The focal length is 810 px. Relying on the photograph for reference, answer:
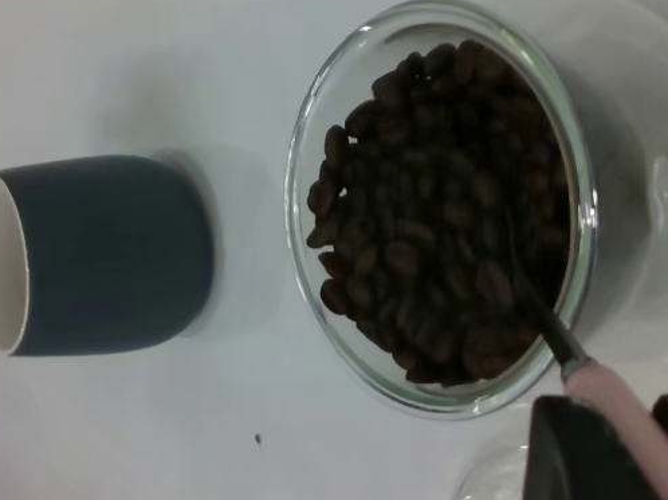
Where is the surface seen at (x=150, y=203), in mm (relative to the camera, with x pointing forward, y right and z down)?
(358, -81, -21)

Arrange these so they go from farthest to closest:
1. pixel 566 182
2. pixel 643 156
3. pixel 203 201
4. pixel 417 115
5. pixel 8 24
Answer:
pixel 8 24 > pixel 203 201 > pixel 643 156 > pixel 417 115 > pixel 566 182

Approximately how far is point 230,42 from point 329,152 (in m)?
0.17

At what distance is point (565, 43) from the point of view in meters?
0.23

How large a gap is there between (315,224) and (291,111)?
133mm

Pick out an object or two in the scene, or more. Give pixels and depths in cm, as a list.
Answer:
- beans [444, 213]: 18.3 cm

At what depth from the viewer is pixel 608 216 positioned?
0.748 feet

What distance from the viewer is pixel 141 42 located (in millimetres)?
411

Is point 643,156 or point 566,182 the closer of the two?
point 566,182

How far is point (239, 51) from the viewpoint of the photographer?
1.147 ft

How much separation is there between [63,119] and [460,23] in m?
0.37

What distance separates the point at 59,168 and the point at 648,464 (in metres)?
0.30

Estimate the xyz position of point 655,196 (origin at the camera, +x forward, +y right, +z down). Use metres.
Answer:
(0.216, 0.083, -0.014)

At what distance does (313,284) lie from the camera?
0.21m

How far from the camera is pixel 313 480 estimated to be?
339mm

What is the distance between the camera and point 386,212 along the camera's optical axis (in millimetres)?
191

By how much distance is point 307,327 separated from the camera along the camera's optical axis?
332 millimetres

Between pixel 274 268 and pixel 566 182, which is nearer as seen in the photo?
pixel 566 182
